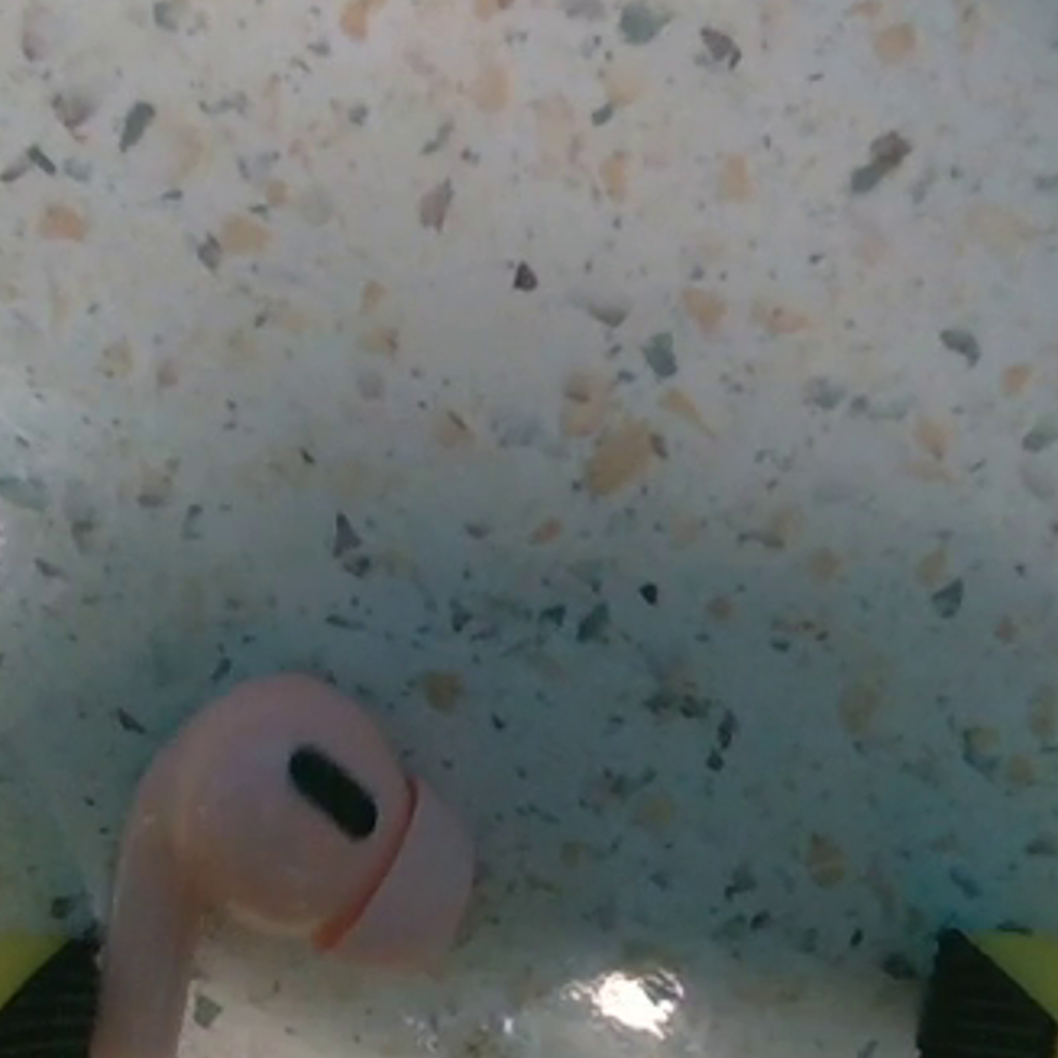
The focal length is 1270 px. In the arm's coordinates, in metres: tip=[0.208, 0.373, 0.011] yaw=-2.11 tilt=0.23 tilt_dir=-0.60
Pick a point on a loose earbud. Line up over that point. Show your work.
Loose earbud: pixel (279, 839)
Spot straight below the gripper: (512, 994)
Gap right in the image ~ -0.014 m
Gap up in the image ~ 0.018 m
Image right, in the arm's axes = (cos(yaw), sin(yaw)) = (cos(-2.11), sin(-2.11)) = (-0.513, -0.858)
Image up, in the arm's axes = (-sin(yaw), cos(yaw)) = (0.858, -0.513)
Move = gap right * image right + gap up * image up = -0.014 * (-0.513, -0.858) + 0.018 * (0.858, -0.513) = (0.023, 0.003) m
New position = tip + move = (0.208, 0.373) + (0.023, 0.003) = (0.231, 0.376) m
Length of the move = sqrt(0.023**2 + 0.003**2) = 0.023 m
Lined up before moving (within 0.02 m)? 0.023 >= 0.02, so no
